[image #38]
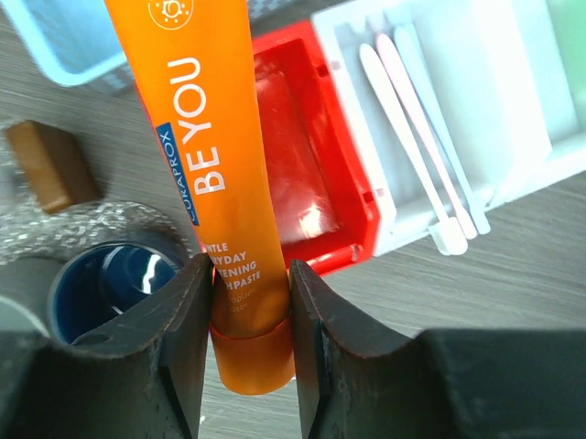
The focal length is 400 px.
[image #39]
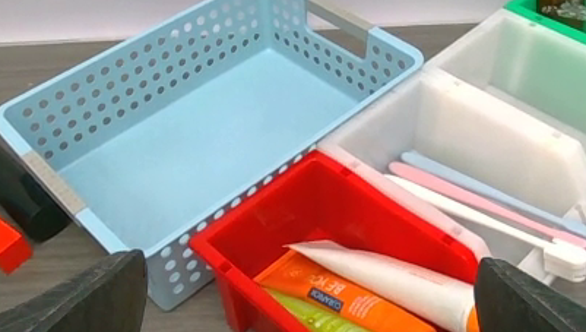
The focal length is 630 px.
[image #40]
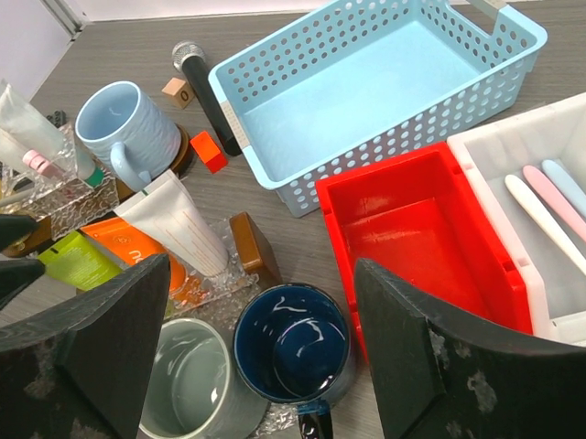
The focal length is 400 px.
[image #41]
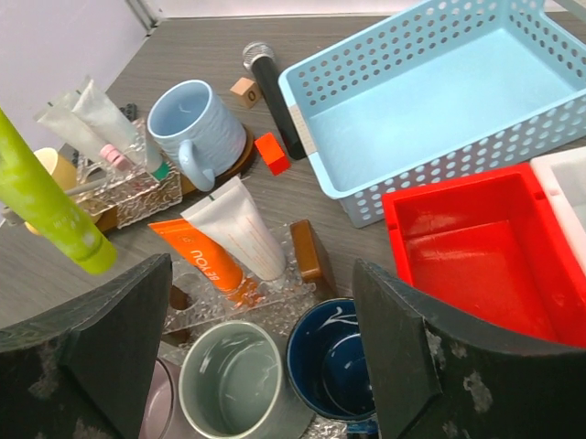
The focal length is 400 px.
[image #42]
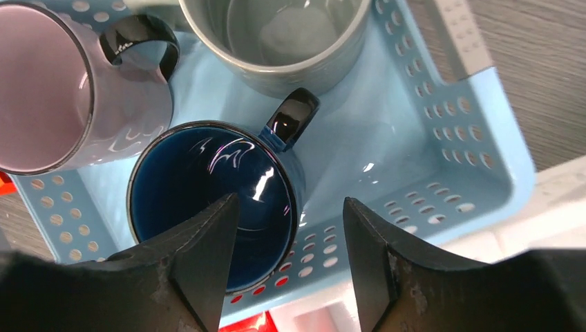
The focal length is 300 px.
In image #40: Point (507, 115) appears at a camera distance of forty-four centimetres.
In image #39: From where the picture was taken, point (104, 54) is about fifty-five centimetres away.
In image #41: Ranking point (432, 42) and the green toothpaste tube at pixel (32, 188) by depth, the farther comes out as point (432, 42).
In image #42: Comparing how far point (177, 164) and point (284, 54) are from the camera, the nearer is point (177, 164).
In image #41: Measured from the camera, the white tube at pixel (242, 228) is thirty-one centimetres away.
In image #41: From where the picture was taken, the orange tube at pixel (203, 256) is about thirty-four centimetres away.
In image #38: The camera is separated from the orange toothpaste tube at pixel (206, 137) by eleven centimetres.
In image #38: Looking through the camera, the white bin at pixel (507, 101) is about twenty-eight centimetres away.
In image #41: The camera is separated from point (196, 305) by thirty-eight centimetres.
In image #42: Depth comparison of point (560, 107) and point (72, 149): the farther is point (560, 107).
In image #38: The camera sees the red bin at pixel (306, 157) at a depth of thirty-four centimetres.
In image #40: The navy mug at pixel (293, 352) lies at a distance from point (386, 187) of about eighteen centimetres.
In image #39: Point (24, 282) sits forty-nine centimetres from the camera.
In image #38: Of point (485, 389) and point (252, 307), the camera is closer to point (485, 389).
